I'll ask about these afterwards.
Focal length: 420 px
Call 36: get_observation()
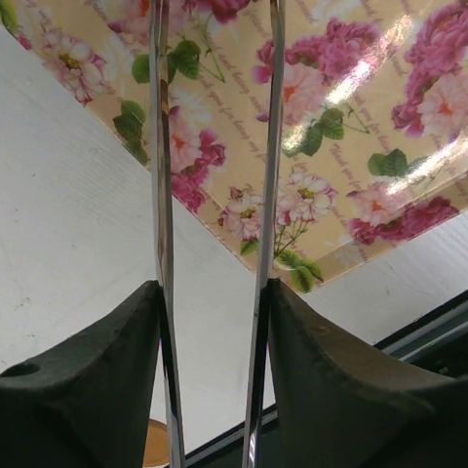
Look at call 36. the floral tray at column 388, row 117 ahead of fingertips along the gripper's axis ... 11.1 cm
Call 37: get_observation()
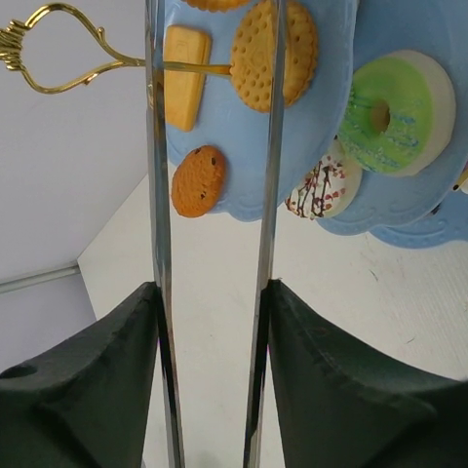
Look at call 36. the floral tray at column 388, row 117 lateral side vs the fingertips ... right
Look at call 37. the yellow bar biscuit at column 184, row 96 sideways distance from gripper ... left 1.8 cm
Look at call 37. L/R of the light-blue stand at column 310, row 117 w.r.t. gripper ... right
